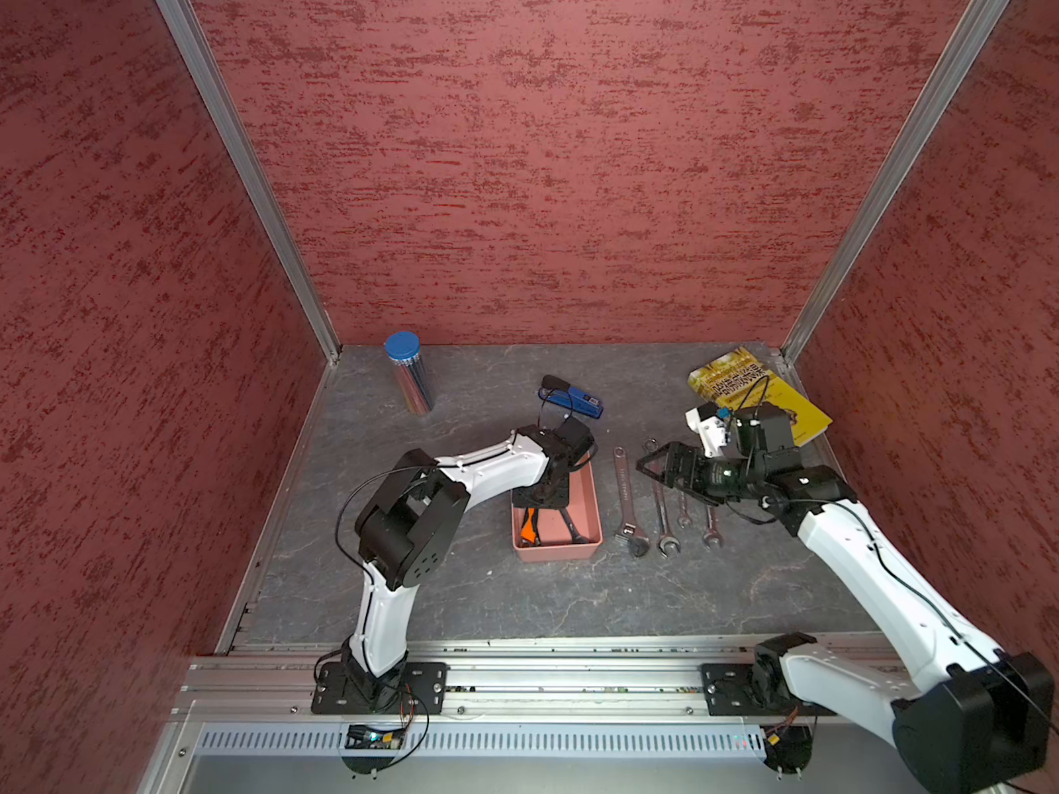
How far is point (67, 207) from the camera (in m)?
0.569
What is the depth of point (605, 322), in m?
1.210
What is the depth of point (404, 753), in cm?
69.5
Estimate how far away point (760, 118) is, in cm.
83.7
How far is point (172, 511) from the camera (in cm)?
73.3
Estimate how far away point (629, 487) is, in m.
0.982
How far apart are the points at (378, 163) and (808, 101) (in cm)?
76.8
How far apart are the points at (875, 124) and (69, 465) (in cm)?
132.1
